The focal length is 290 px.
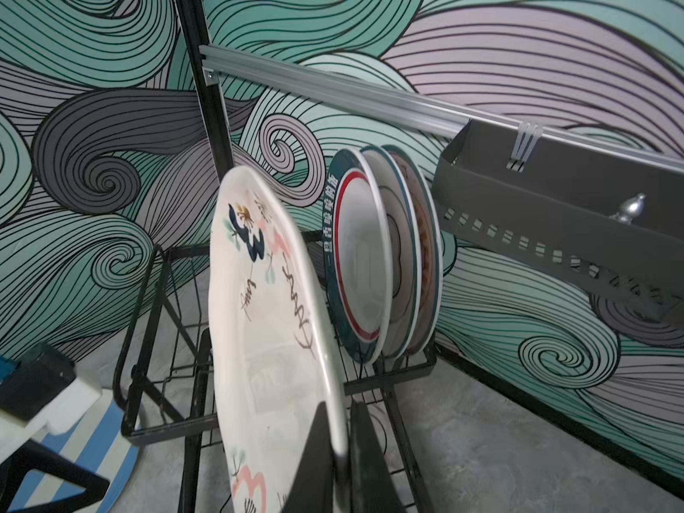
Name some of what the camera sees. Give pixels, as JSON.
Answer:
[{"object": "black dish rack", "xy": [167, 417]}]

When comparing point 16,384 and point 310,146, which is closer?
point 16,384

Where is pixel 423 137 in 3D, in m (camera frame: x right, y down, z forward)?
(0.111, -0.152, 0.394)

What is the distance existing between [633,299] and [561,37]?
231 mm

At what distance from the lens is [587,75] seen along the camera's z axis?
0.279 metres

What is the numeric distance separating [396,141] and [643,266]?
11.91 inches

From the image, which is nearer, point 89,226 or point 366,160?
point 366,160

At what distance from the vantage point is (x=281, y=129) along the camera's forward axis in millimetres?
531

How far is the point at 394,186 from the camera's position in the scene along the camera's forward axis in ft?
0.738

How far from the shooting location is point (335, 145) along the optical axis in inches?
19.16

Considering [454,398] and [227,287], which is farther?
[454,398]

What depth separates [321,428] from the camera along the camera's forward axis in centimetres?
7.8

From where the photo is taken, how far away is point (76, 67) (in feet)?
1.298

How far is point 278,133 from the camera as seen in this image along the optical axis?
1.768ft

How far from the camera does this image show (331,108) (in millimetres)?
452

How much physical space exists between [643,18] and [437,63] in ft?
0.569

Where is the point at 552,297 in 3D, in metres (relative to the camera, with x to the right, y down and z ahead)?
(0.300, 0.055, 0.418)

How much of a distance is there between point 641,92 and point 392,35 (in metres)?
0.255
